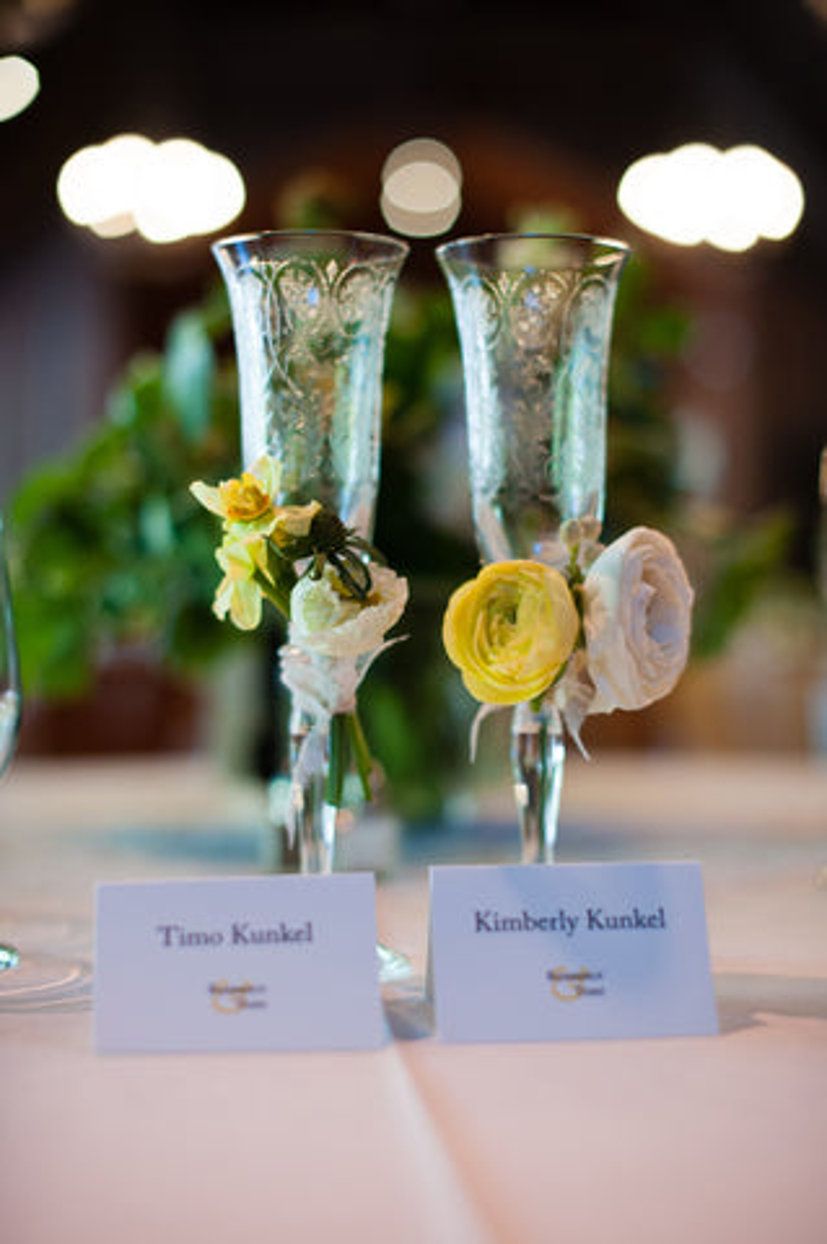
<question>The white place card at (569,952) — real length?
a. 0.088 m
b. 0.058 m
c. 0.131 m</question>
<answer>a. 0.088 m</answer>
